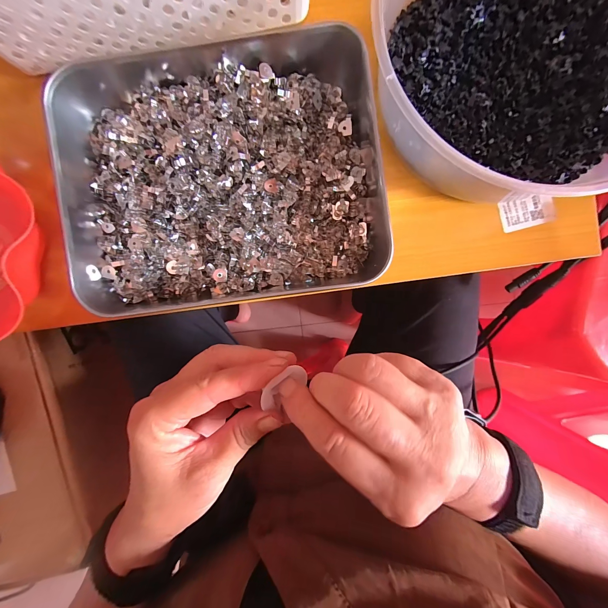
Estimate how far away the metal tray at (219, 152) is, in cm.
22.4
